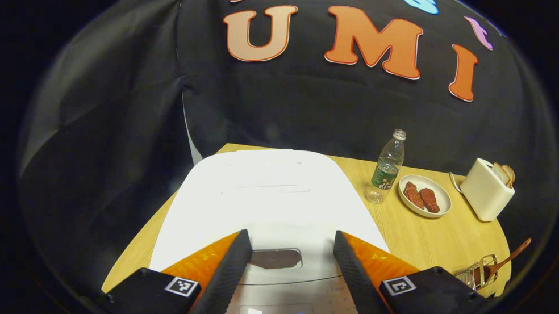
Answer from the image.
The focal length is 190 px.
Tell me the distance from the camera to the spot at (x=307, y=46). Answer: Approximately 20.9 inches.
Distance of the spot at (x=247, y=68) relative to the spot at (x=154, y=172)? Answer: They're about 26.4 inches apart.
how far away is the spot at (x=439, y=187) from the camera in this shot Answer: 16.3 inches, roughly.
